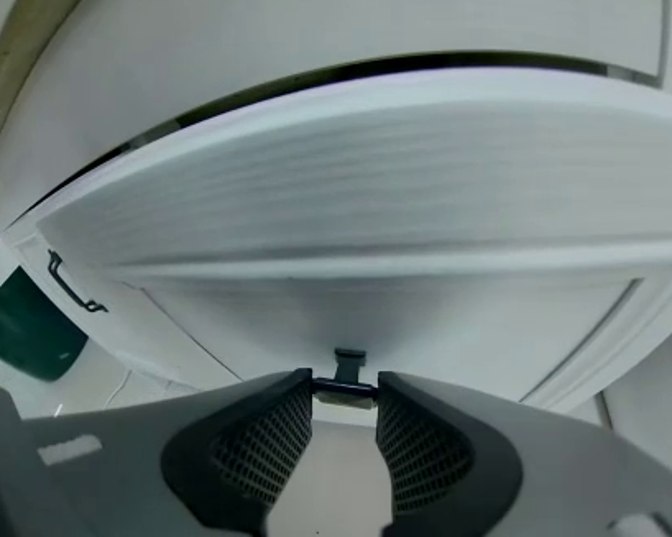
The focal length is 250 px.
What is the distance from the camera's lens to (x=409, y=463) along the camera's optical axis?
81mm

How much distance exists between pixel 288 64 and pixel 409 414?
0.153 m

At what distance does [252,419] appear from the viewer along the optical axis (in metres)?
0.070

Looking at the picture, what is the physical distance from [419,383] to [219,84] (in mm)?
163

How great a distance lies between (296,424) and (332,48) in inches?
6.36

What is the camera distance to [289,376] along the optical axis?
0.333ft

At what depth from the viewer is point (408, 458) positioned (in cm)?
8.2

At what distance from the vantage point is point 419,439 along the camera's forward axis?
0.251 feet

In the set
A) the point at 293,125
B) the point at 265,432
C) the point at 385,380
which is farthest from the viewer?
the point at 385,380

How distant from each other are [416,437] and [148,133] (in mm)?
205

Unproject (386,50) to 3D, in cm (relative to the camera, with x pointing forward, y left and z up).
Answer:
(7.8, -1.9, 8.8)

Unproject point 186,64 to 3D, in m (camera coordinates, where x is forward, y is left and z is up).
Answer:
(0.090, 0.076, 0.099)

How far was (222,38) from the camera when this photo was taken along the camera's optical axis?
8.1 centimetres

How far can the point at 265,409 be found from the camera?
76mm

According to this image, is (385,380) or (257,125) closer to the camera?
(257,125)

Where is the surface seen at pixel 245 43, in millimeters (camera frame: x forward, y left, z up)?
(83, 42, 99)

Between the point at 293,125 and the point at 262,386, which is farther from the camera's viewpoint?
the point at 262,386

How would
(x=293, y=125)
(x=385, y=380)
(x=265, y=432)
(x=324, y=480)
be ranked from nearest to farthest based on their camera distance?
(x=293, y=125), (x=265, y=432), (x=385, y=380), (x=324, y=480)

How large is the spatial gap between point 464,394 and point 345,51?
5.63 inches

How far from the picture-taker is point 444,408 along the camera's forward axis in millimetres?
72

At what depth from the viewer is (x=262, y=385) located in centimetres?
9.2

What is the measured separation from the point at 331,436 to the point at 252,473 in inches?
22.40

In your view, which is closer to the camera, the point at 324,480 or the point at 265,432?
the point at 265,432
